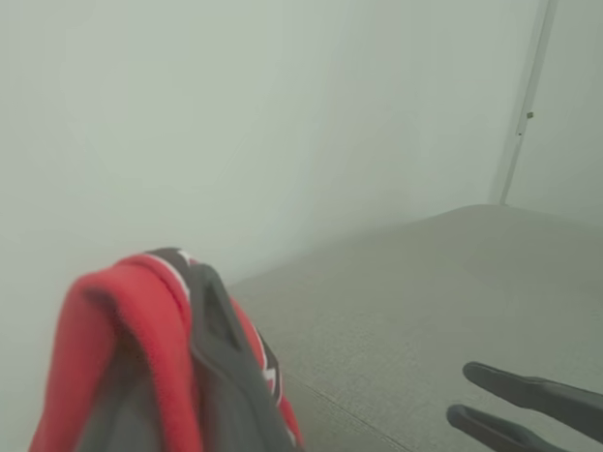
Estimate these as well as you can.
In three-dimensional space, how far apart are point 230,91 and point 289,126? Measure in inches. A rough figure will do. Write numbers in words.
=> seven inches
From this vantage point, how far off is point 289,126? Measure in inches. A rough figure will do. Write numbers in words.
=> thirty-four inches
depth from camera for point 494,185
Measure in inches. A rough figure will do. Write numbers in words.
=> sixty-three inches
Please report the distance between the lens and point 486,172. Measure in inches. A rough figure will do. Write numbers in words.
=> sixty-six inches
Estimate the camera's range to point 230,91. Measure in inches. A rough figure will do. Write numbers in words.
=> twenty-eight inches
farther from camera: point 325,24 than point 521,52?
=> no
